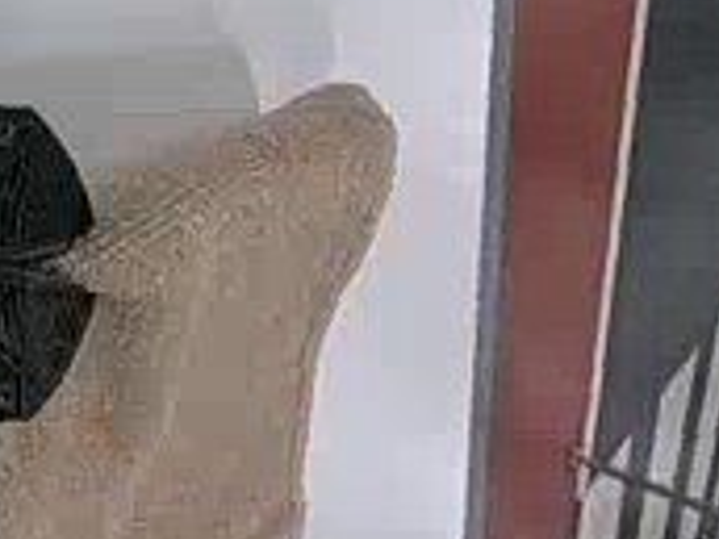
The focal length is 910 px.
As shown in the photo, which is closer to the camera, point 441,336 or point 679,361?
point 441,336

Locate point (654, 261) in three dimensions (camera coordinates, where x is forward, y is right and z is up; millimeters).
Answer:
(3816, 1261, 35)

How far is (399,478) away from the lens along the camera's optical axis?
50.3cm

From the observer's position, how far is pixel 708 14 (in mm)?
3514

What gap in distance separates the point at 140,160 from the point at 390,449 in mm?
245

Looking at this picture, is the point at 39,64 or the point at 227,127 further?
the point at 227,127

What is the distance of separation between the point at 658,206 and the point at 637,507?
1.751 metres

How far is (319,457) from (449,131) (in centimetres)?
17.0

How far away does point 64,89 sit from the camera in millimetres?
269

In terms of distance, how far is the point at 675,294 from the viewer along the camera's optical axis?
166.82 inches

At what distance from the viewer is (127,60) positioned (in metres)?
0.283

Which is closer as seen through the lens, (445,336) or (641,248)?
(445,336)

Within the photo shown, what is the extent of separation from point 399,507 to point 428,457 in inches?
1.31

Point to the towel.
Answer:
(181, 457)

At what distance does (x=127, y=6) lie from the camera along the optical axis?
0.911 ft

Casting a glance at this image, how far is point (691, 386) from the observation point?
4.961 metres

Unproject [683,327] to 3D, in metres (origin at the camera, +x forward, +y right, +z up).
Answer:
(4.496, 1.636, -0.296)

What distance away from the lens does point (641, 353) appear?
401.5cm
